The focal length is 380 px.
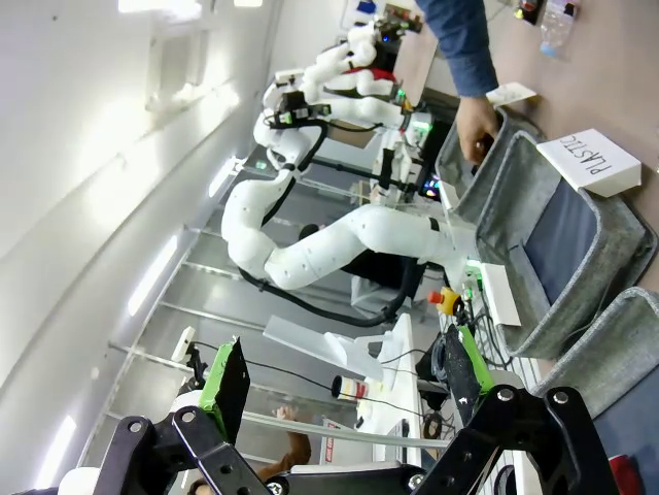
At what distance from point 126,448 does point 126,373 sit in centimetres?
319.4

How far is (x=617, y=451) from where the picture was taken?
0.809ft

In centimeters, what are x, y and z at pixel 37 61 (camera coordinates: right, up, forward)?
(-157.2, 108.6, 140.8)

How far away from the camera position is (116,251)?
273.6 centimetres

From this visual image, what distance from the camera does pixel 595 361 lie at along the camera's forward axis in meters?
0.283

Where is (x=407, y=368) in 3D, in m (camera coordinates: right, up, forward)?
(0.240, -0.312, 1.018)

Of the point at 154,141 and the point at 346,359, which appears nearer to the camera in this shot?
the point at 346,359

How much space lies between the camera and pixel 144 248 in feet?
10.305

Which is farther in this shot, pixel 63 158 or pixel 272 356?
pixel 272 356

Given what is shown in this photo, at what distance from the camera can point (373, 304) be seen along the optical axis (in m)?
2.310

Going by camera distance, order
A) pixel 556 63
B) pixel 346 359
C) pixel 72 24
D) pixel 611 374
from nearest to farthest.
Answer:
pixel 611 374, pixel 556 63, pixel 346 359, pixel 72 24

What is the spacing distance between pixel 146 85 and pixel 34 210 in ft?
4.660

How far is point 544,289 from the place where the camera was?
480mm

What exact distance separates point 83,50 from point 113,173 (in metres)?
0.983

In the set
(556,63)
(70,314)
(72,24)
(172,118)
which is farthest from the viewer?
(172,118)

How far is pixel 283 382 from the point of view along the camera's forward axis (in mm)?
3054

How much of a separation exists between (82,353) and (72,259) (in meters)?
0.741

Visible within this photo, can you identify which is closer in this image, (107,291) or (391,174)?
(391,174)

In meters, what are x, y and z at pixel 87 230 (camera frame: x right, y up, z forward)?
(-1.665, 0.199, 2.289)

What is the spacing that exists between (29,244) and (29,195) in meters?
0.299

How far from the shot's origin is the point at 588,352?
278 mm

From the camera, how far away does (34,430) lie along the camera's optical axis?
1.781m

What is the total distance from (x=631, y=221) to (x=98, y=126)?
109.16 inches
